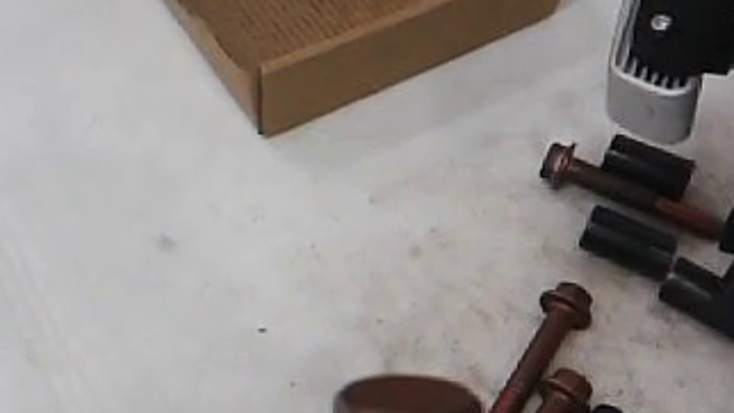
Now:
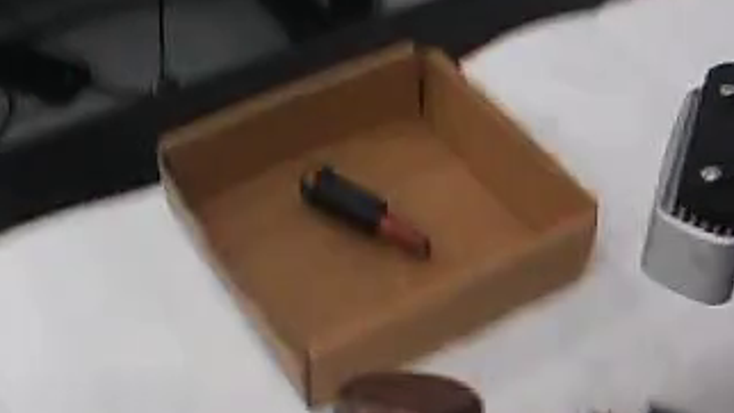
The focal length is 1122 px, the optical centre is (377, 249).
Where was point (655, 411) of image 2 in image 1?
[619, 143]
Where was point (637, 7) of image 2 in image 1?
out of view
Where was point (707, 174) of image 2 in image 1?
moved
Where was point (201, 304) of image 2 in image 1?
[148, 30]
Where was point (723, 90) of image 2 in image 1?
moved
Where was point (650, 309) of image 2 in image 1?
hidden
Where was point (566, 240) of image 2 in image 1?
out of view
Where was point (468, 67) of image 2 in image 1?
out of view
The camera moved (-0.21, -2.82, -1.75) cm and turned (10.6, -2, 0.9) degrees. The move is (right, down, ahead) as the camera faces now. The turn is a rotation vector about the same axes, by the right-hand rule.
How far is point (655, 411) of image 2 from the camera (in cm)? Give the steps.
In image 1: (619, 143)
Lens distortion: small
Corrected for the turn = (619, 143) rotated by (-10.6, 2, -0.9) degrees = (660, 347)
Shift in y = 347 - 411 = -64 px
Pixels from centre = 347 - 249 = 98 px
Depth = (focal length * move down - pixels from centre * move ahead) / shift = (1122 * (-2.82) - 98 * (-1.75)) / (-64) = (-3164.04 - (-171.5)) / (-64) = -2992.54 / (-64) = 46.8 cm
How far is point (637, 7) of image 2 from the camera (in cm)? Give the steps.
In image 1: out of view, so can't triangulate
Depth ≈ 70.1 cm
